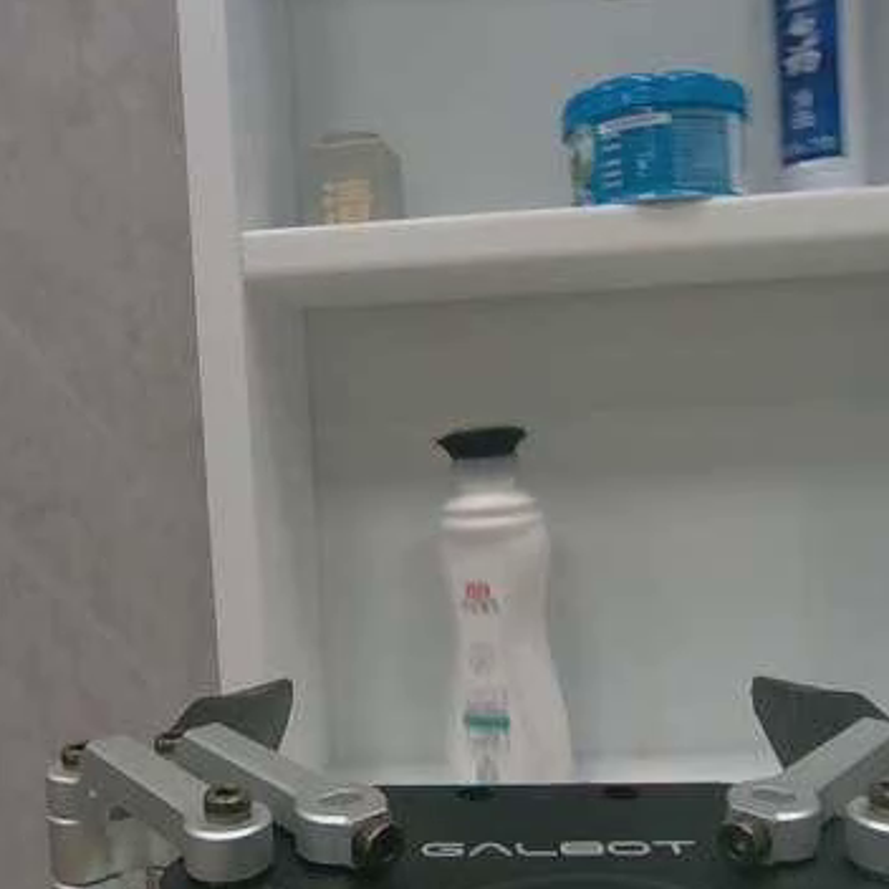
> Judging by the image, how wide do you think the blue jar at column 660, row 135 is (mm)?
62 mm
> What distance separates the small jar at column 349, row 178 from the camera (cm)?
38.3 cm
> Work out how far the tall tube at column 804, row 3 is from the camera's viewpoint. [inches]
15.5 in
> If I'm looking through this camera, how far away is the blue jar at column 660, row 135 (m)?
0.340 m
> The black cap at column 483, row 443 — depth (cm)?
37.5 cm
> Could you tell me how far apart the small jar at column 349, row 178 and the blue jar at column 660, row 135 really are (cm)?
11.9 cm
